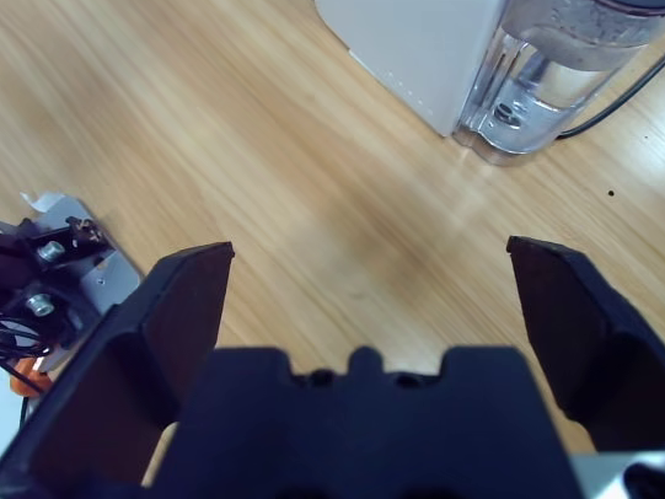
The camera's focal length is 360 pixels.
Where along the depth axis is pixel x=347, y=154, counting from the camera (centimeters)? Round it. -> 32
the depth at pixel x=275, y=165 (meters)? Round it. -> 0.33
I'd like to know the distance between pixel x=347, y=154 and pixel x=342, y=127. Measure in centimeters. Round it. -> 3
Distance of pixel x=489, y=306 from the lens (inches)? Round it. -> 11
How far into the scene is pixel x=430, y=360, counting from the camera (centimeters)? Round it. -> 28
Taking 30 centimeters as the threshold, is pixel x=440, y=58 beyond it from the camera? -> No.
